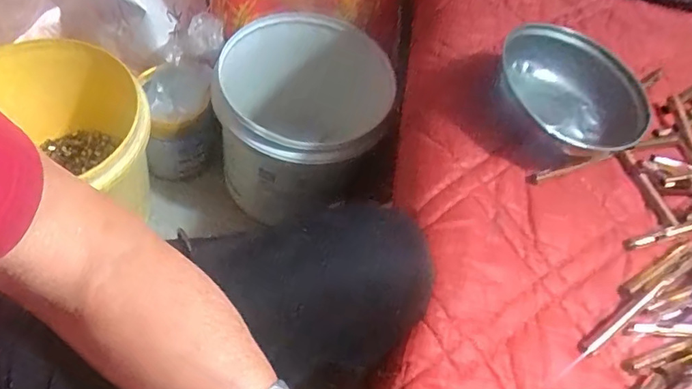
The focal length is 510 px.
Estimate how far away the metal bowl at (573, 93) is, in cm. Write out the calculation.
Edge pixels: (496, 93), (646, 93)
Real size ≈ 13.7 cm
Size in pixels = 646 − 496 = 150 px
Distance from the camera = focal length × real size ÷ size in pixels = 510 × 13.7 ÷ 150 = 46.6 cm
